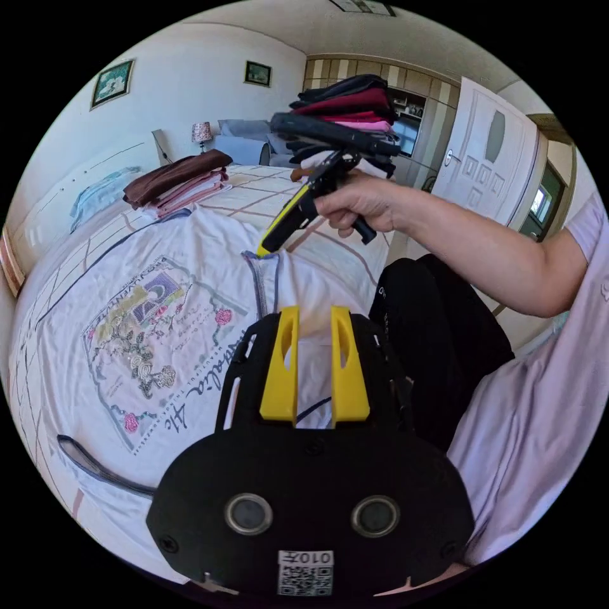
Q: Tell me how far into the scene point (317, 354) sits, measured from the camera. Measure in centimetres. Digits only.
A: 19.8
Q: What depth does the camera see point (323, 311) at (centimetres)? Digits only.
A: 22.1
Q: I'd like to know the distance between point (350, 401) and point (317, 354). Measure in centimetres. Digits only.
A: 13.3
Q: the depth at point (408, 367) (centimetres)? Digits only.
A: 23.4
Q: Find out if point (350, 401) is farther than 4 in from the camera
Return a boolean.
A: false
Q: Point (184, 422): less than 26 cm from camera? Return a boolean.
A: true
